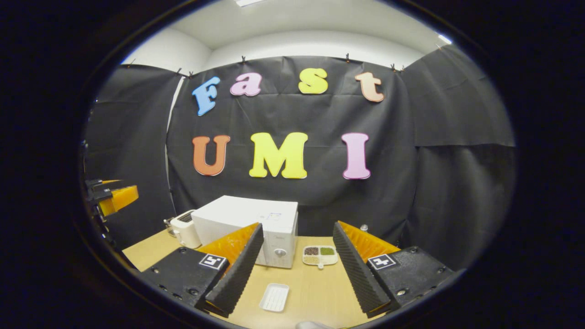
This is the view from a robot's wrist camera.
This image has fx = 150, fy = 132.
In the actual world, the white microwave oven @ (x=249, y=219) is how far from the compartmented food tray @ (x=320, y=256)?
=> They're about 374 millimetres apart.
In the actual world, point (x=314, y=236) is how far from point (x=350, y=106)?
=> They're about 994 millimetres apart.
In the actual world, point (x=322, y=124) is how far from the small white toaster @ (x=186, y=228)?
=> They're about 973 millimetres apart.
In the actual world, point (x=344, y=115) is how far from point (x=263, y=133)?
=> They're about 523 millimetres apart.
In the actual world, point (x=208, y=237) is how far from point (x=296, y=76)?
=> They're about 1184 millimetres apart.
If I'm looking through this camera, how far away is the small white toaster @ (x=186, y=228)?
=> Maybe 455 millimetres.
